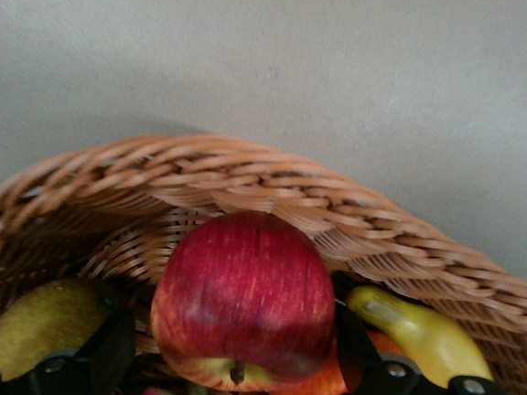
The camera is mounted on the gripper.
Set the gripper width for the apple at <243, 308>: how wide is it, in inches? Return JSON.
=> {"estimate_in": 2.5}
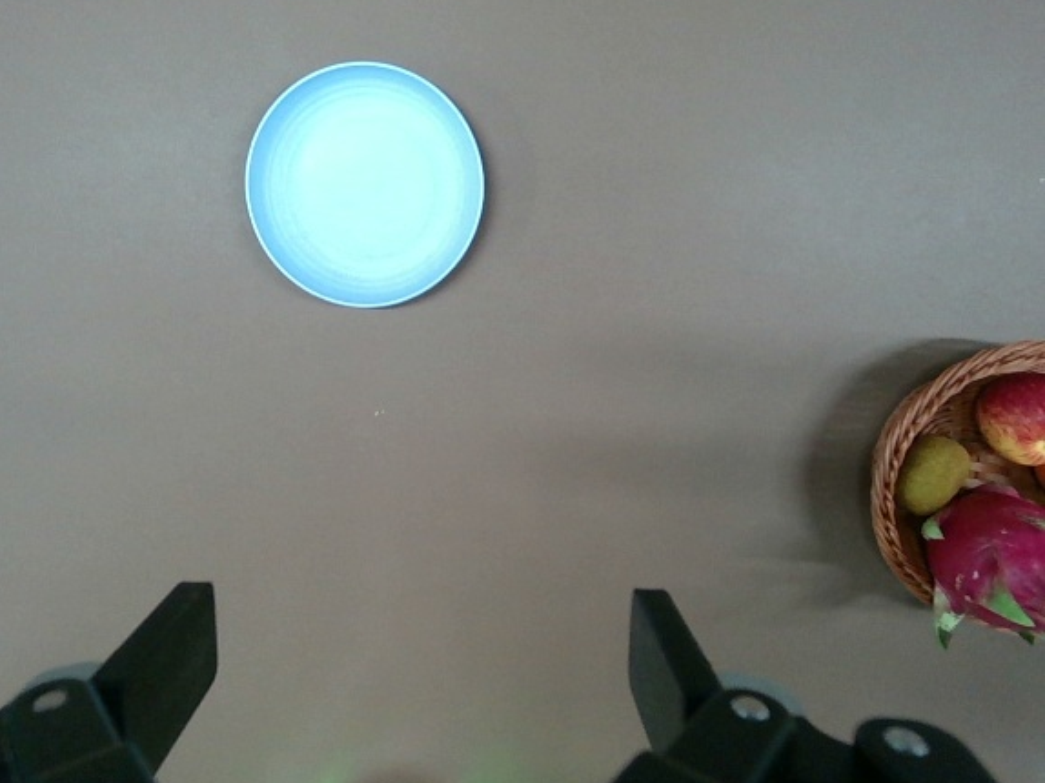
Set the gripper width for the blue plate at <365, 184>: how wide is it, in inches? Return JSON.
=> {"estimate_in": 7.9}
